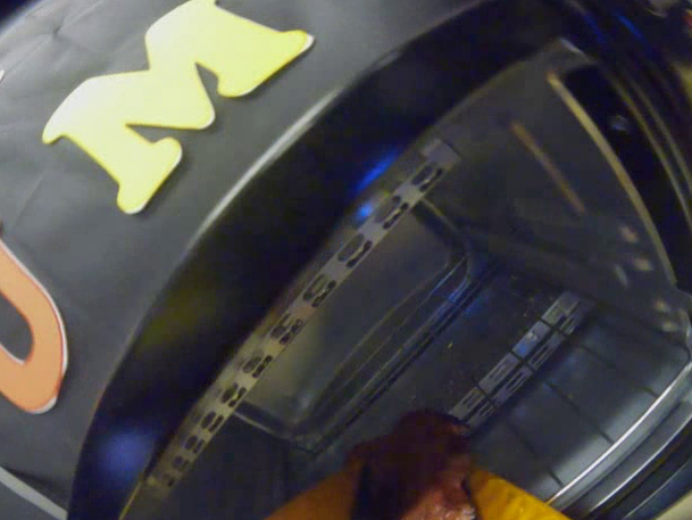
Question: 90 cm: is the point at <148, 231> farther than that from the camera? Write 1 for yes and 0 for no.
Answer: 0

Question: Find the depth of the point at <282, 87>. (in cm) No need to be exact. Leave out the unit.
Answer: 46

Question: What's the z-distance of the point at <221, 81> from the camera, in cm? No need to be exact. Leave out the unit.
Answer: 45

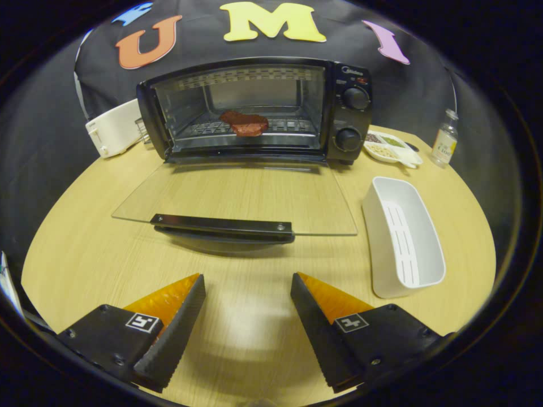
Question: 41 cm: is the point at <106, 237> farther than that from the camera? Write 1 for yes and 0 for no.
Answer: 0

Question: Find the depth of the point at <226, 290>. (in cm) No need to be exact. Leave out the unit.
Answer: 14

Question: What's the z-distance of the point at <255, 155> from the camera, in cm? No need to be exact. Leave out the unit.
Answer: 28

